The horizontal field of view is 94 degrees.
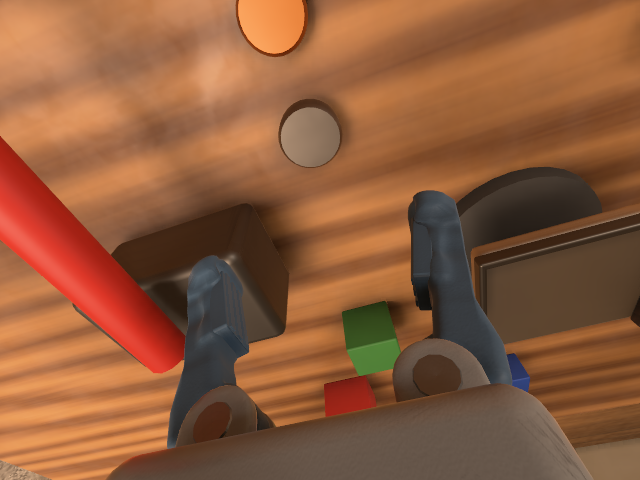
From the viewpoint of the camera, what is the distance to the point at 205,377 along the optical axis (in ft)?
0.263

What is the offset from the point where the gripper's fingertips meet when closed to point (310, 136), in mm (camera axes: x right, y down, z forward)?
(-6, -72, 78)

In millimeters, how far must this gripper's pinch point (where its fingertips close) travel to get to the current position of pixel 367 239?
158

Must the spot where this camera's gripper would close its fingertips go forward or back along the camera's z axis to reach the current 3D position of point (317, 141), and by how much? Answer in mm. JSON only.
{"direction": "forward", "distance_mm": 80}

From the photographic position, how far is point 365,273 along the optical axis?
0.299m

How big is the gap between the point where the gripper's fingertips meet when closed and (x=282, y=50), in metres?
0.125

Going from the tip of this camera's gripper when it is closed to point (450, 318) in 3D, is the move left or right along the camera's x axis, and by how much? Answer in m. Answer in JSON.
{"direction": "right", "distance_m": 0.031}

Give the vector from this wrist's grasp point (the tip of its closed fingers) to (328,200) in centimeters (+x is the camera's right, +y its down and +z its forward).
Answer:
(0.8, -3.5, 12.6)

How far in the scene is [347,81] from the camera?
0.650 feet

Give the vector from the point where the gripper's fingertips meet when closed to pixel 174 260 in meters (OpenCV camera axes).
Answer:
(-0.097, 0.012, 0.079)

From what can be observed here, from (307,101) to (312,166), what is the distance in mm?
42

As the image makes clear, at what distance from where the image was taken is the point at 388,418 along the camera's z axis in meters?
0.043

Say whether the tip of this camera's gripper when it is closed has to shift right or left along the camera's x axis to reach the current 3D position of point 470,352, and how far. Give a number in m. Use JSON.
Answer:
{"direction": "right", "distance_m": 0.033}

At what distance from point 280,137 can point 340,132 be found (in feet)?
0.133

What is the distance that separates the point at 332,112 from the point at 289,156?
41 mm

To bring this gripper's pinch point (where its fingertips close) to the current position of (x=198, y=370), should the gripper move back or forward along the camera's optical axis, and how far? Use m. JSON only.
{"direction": "back", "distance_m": 0.040}

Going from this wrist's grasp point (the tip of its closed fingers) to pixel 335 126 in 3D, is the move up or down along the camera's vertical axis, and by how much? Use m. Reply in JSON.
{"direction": "up", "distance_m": 0.077}

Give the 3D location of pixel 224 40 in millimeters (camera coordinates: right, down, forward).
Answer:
(-58, -122, 182)

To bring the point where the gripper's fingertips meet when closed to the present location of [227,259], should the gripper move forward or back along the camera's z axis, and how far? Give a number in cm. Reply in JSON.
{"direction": "forward", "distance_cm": 6.5}

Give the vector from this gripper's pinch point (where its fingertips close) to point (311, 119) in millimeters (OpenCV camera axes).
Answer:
(-5, -81, 72)
